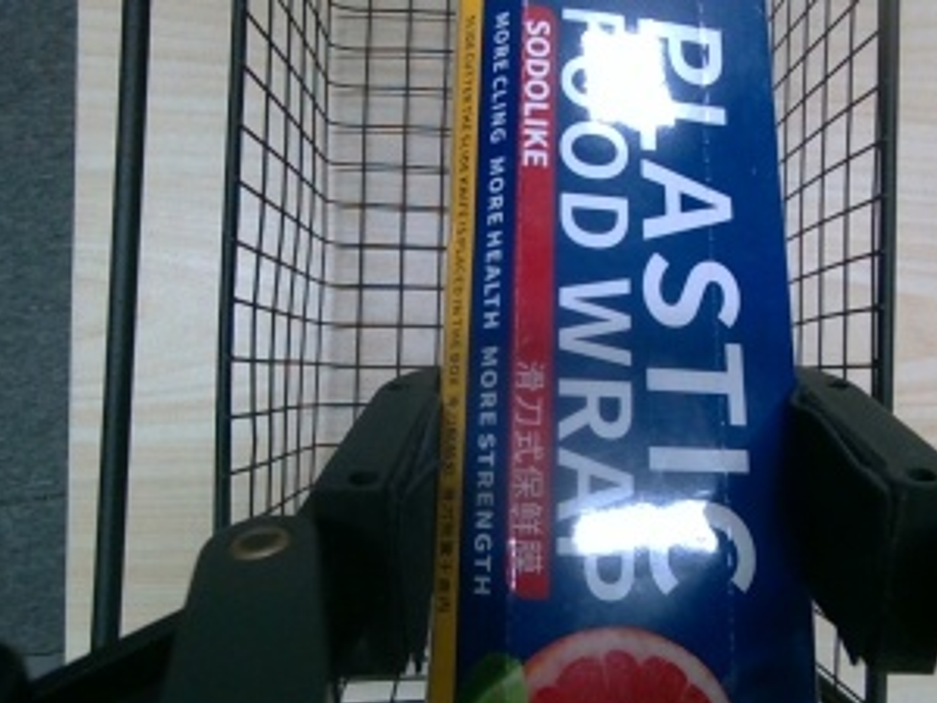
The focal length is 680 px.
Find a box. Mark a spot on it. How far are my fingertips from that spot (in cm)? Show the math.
Where the fingertips would meet: pixel (604, 420), depth ≈ 11.4 cm
Box: pixel (623, 638), depth ≈ 8.0 cm
Forward = object depth − fingertip depth = 8.0 − 11.4 = -3.4 cm
Right of the fingertips ≈ -0.1 cm
Down from the fingertips ≈ 2.4 cm
Distance = √(forward² + right² + down²) = √((-3.4)² + (-0.1)² + 2.4²) = 4.2 cm
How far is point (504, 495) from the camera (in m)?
0.084
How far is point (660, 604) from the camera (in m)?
0.082
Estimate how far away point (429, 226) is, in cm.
22.7
